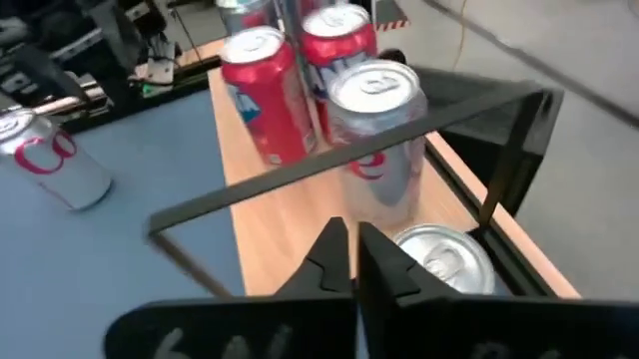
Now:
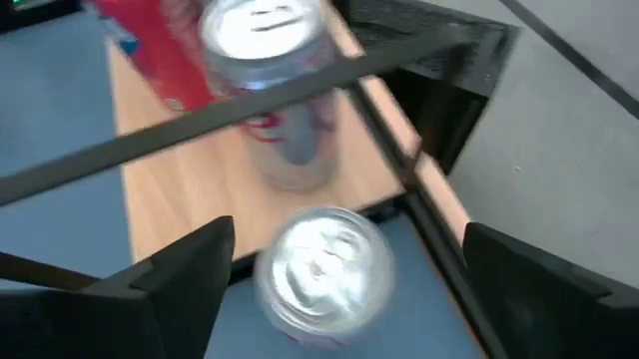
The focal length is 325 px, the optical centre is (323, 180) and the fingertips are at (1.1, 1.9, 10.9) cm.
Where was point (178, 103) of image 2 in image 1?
[277, 157]
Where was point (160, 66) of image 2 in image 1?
[271, 128]
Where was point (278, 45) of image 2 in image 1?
[386, 103]
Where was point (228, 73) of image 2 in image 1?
[350, 123]
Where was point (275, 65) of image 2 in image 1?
[384, 117]
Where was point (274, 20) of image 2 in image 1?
[382, 86]
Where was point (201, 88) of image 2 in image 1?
[298, 145]
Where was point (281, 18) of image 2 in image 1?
[386, 85]
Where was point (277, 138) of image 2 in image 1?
[377, 175]
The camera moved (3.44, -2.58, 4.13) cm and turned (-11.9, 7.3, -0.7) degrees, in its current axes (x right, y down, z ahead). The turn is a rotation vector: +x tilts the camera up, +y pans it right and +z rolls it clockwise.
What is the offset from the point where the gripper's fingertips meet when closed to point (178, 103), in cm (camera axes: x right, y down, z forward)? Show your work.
Same point in image 1: (277, 157)
Lens distortion: small
Without the rotation = (277, 157) rotated by (11.9, -7.3, 0.7) degrees = (232, 85)
Disparity in x = 232 − 178 = 54 px
Pixels from centre = 232 − 323 = -91 px
Depth = (focal length × move right − pixels from centre × move ahead) / disparity = (325 × 3.44 − (-91) × 4.13) / 54 = (1118 − (-375.83)) / 54 = 1493.83 / 54 = 27.7 cm
Right of the camera = (x − centre x) × depth / focal length = (178 − 323) × 27.7 / 325 = -12.4 cm
Down from the camera = (y − centre y) × depth / focal length = (103 − 180) × 27.7 / 325 = -6.6 cm
Offset = (right, down, depth) − fingertips = (-12.4, -6.6, 27.7) − (1.1, 1.9, 10.9) = (-13.5, -8.5, 16.8) cm
If I closed now, would that point be between the fingertips? no
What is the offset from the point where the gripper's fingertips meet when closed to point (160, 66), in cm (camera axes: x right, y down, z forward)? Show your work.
Same point in image 1: (271, 128)
Lens distortion: small
Without the rotation = (271, 128) rotated by (11.9, -7.3, 0.7) degrees = (224, 51)
Disparity in x = 224 − 160 = 64 px
Pixels from centre = 224 − 323 = -99 px
Depth = (focal length × move right − pixels from centre × move ahead) / disparity = (325 × 3.44 − (-99) × 4.13) / 64 = (1118 − (-408.87)) / 64 = 1526.87 / 64 = 23.9 cm
Right of the camera ≈ -12.1 cm
Down from the camera ≈ -8.5 cm
Offset = (right, down, depth) − fingertips = (-12.1, -8.5, 23.9) − (1.1, 1.9, 10.9) = (-13.2, -10.4, 13.0) cm
If I closed now, would that point be between the fingertips? no
